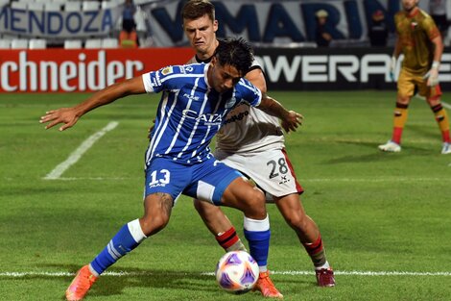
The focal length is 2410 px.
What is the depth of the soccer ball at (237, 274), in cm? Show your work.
Edges: (215, 272), (259, 272)
Actual span ≈ 29.4 cm
Span in the image = 259 - 215 = 44 px
Distance = focal length * actual span / span in the image = 2410 * 29.4 / 44 = 1610.3 cm
